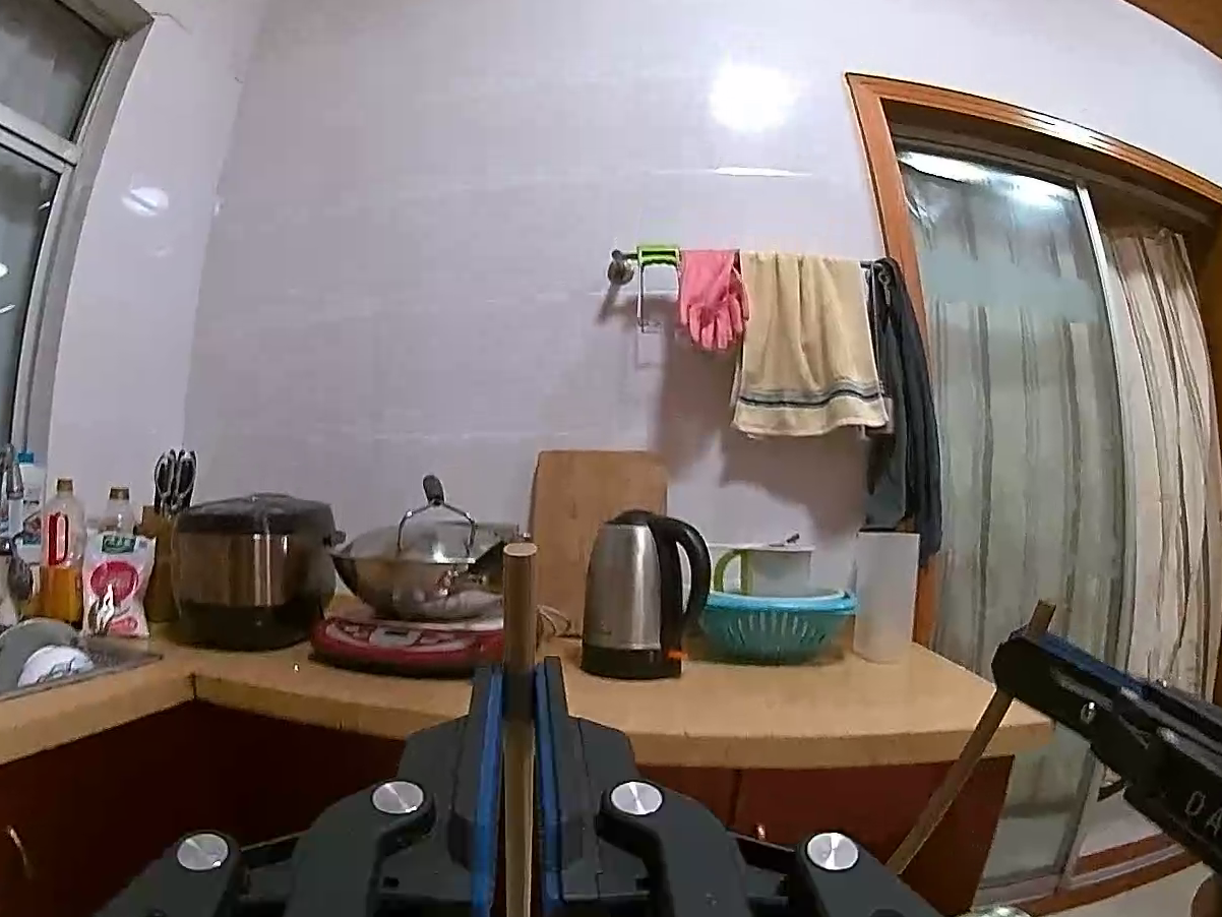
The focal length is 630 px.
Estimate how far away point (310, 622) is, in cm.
100.7
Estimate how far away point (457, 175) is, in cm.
130.0
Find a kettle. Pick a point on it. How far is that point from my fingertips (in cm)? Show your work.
Where the fingertips would meet: pixel (519, 687), depth ≈ 13.1 cm
Kettle: pixel (634, 616), depth ≈ 85.4 cm
Forward = object depth - fingertip depth = 85.4 - 13.1 = 72.3 cm
Right of the fingertips ≈ 15.9 cm
Down from the fingertips ≈ 9.4 cm
Distance = sqrt(forward^2 + right^2 + down^2) = sqrt(72.3^2 + 15.9^2 + 9.4^2) = 74.6 cm
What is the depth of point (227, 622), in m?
0.900
